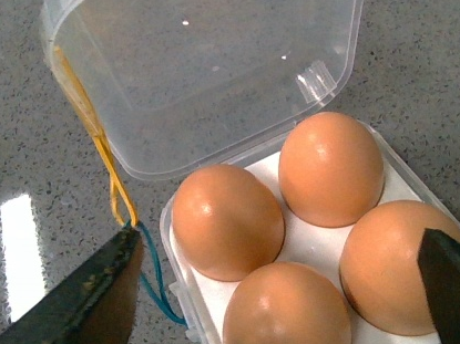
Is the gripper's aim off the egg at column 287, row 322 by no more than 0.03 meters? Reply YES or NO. NO.
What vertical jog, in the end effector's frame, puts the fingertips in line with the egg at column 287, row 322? 0.043 meters down.
